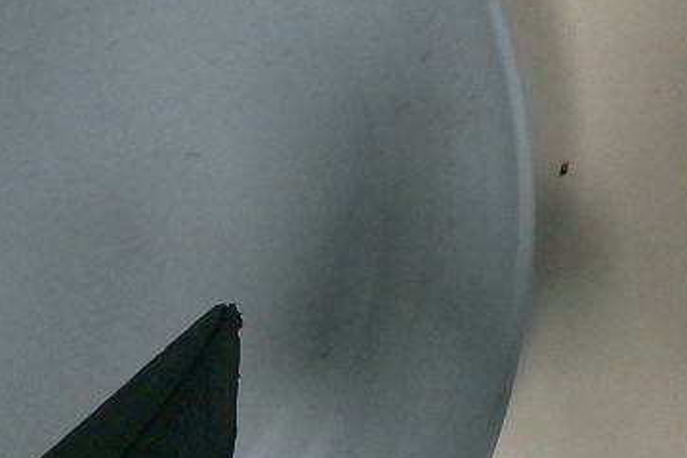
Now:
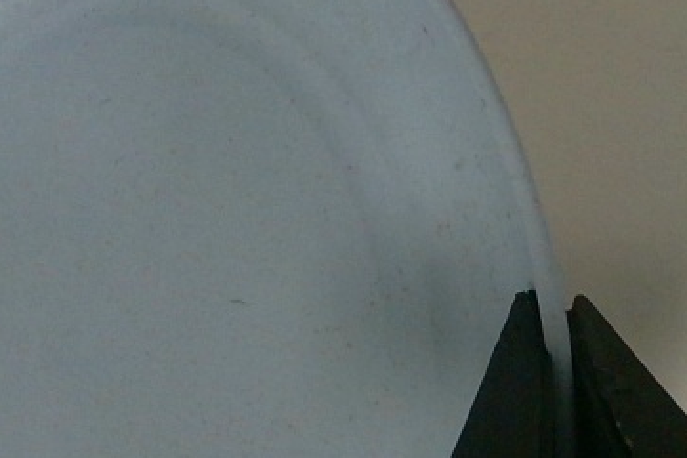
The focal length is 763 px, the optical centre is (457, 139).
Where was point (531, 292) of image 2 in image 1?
on the gripper
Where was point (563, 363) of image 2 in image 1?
on the gripper
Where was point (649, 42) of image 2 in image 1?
out of view
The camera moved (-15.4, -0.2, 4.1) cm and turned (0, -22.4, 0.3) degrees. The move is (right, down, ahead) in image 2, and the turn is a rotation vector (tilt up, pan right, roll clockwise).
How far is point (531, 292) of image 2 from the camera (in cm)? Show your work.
Match in image 1: it moves with the camera, so can't triangulate
Depth ≈ 9.5 cm
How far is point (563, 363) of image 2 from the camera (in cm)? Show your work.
Match in image 1: it moves with the camera, so can't triangulate
Depth ≈ 8.9 cm
